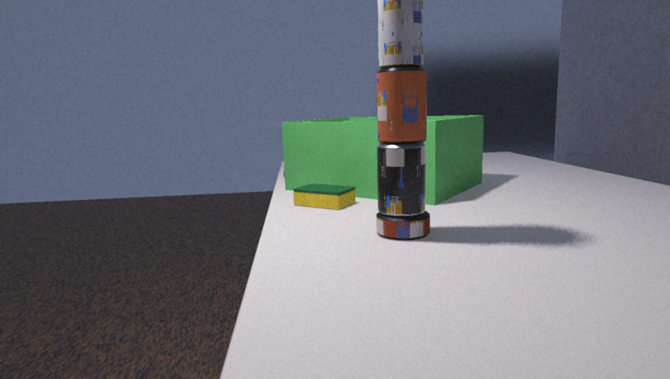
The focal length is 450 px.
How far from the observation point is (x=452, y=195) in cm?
99.3

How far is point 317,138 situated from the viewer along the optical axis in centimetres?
106.1

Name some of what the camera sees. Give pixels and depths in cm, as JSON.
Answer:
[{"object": "can", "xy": [404, 227], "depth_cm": 68.2}, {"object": "sponge", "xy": [324, 196], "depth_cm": 91.4}]

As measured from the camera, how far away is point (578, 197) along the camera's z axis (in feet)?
3.102

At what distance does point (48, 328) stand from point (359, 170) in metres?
2.028

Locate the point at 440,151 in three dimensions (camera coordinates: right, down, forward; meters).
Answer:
(0.213, -0.077, 0.919)

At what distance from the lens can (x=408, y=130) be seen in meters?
0.660

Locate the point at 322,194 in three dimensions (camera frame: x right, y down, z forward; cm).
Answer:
(-2.5, 1.0, 91.7)

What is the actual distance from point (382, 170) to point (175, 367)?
5.118 ft

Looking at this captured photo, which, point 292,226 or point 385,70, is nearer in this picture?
point 385,70

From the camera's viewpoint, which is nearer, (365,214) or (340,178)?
(365,214)

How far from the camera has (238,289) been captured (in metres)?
2.630

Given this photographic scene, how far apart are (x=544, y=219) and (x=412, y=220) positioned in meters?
0.264

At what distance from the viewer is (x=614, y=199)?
920 millimetres

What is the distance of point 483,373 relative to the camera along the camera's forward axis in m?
0.346

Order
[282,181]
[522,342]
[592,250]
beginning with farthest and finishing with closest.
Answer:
1. [282,181]
2. [592,250]
3. [522,342]

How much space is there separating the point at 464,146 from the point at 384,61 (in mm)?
443

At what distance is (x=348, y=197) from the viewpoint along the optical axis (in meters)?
0.933
